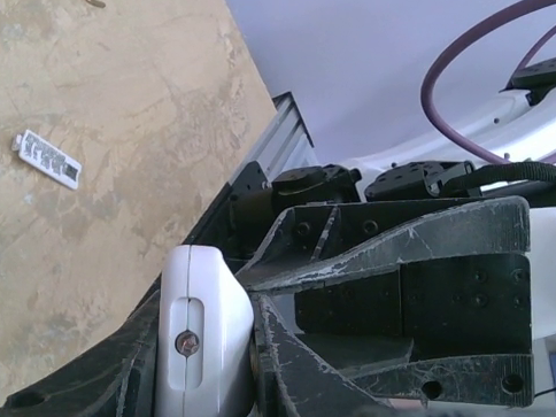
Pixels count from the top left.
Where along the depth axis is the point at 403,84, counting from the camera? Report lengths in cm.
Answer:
About 73.1 cm.
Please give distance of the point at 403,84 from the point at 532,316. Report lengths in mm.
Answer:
About 565 mm.
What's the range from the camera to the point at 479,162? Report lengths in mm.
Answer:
About 420 mm.
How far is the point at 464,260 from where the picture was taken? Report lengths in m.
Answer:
About 0.214 m.
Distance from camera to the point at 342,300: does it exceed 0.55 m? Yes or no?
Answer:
No.
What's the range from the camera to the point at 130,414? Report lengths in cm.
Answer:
About 7.6 cm.
